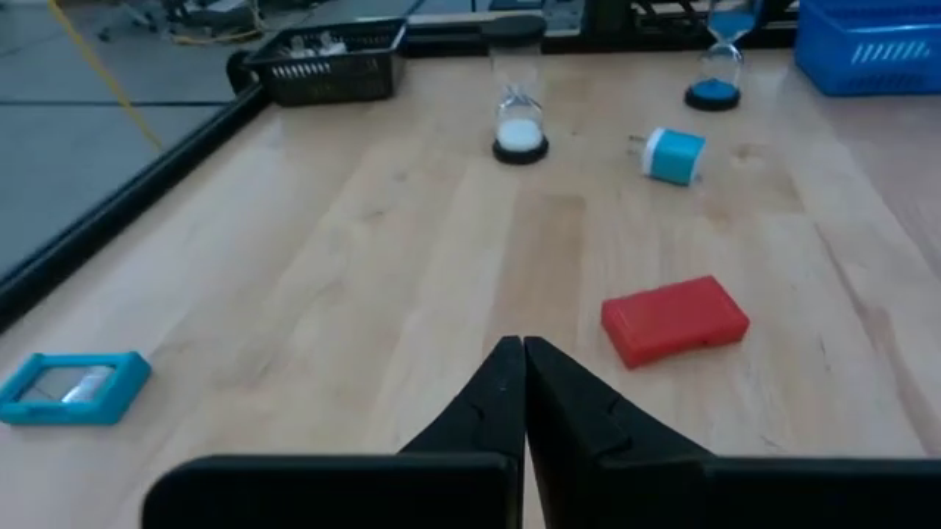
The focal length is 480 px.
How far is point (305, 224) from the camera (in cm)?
34.8
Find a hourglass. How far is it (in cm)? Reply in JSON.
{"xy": [713, 94], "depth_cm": 40.7}
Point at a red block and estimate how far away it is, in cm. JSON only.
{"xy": [674, 318], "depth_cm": 23.0}
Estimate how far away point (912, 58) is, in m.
0.373
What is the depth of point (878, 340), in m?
0.228
